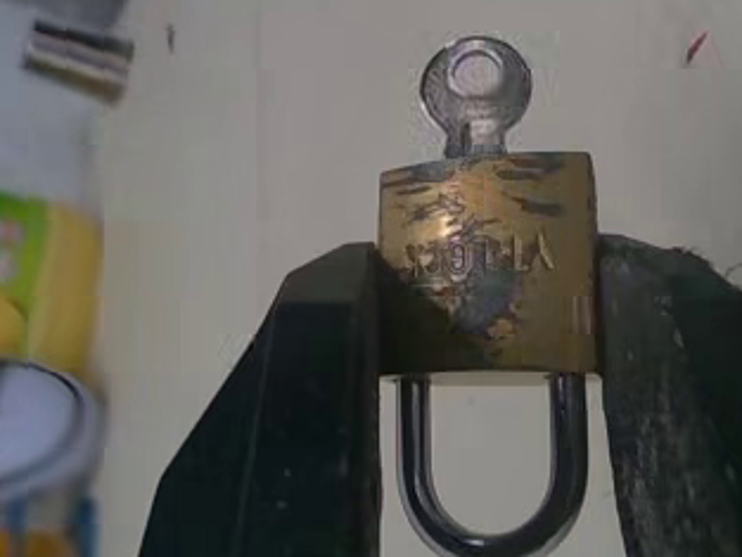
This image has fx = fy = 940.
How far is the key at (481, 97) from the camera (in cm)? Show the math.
True size: about 1.2 cm
Edges: (420, 97), (529, 97)
Size in the image = 529 - 420 = 109 px
Distance from the camera = focal length * true size / size in the image = 940 * 1.2 / 109 = 10.3 cm
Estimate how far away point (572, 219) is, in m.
0.10
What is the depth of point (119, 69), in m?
0.68
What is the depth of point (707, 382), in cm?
6.9
